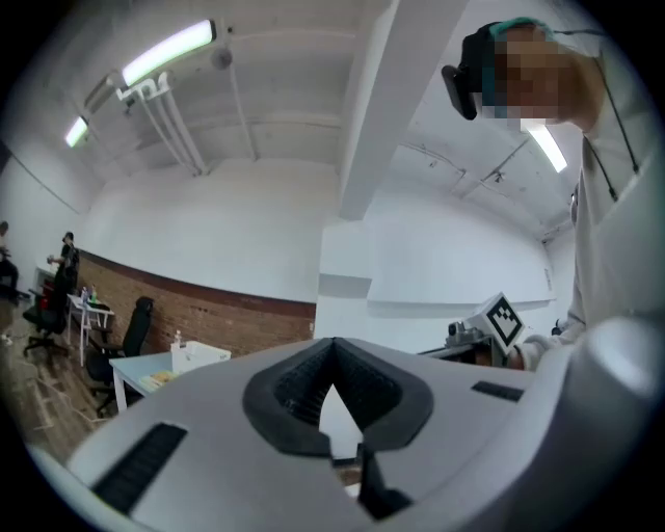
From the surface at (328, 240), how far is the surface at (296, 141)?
Approximately 136.2 cm

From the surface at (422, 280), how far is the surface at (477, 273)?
Approximately 95.9 cm

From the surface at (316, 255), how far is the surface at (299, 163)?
Approximately 125.6 cm

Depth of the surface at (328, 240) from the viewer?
Approximately 122.4 cm

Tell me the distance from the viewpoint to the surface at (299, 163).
Approximately 174.5 cm

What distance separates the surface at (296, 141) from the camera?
Approximately 155.7 cm

